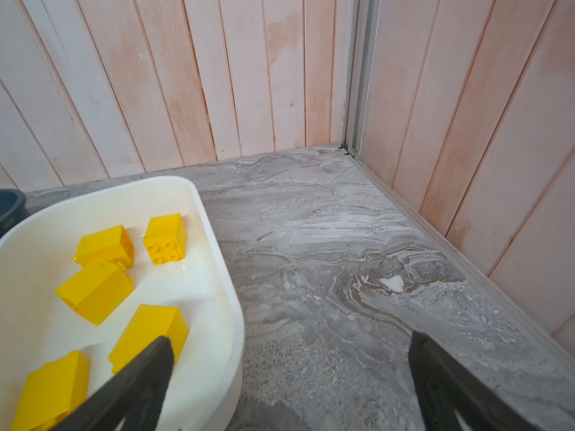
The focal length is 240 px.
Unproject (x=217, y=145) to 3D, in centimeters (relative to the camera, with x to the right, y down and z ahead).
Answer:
(-13.9, -12.9, 47.3)

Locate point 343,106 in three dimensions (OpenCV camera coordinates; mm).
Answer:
(113, -209, 486)

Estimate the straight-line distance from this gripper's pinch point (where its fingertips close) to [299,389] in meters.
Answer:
0.101

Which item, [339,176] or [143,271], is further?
[339,176]

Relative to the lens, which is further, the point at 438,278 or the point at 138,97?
the point at 138,97

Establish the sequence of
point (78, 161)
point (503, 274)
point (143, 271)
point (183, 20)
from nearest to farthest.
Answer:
point (143, 271) → point (503, 274) → point (183, 20) → point (78, 161)

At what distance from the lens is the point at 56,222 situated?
0.780ft

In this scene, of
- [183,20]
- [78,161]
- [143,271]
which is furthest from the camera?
[78,161]

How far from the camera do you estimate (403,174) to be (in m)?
0.406

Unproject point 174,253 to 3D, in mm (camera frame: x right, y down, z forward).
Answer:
(-118, 36, 252)

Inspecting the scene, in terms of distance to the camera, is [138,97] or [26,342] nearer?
[26,342]

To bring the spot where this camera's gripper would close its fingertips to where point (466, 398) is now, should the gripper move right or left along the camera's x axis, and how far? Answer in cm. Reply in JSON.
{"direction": "right", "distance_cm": 5.0}

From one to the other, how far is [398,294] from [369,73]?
377mm

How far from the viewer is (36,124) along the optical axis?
0.387 metres

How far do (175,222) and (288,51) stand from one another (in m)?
0.337

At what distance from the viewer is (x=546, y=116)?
213 mm

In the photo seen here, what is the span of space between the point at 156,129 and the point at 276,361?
1.375 ft

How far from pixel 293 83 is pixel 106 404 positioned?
47.3cm

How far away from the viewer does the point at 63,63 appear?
0.357 meters

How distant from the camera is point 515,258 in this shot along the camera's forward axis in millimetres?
260

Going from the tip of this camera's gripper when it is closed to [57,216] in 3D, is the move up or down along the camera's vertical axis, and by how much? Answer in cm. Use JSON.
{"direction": "up", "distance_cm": 4.8}

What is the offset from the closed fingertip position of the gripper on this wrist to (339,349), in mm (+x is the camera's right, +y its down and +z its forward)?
(42, 50, 95)

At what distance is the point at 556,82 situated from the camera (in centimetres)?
20.3

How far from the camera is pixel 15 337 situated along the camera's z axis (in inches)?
7.21

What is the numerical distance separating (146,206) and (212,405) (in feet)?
0.734

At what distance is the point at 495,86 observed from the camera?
248mm

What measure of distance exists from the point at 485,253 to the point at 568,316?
0.271ft
